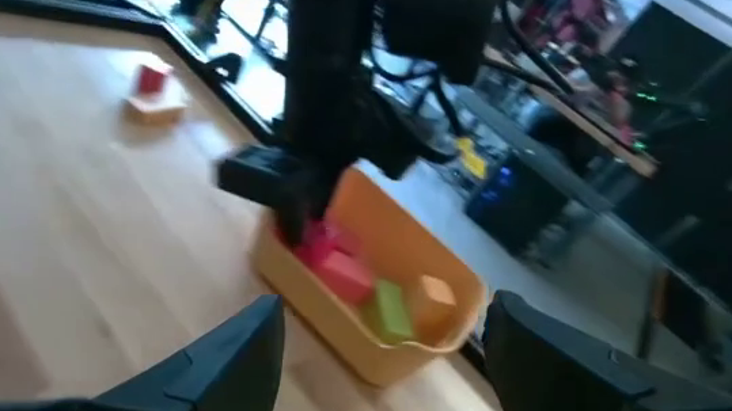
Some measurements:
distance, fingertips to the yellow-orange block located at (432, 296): 0.292 m
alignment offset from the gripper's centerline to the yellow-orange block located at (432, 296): 0.066 m to the right; 0.133 m down
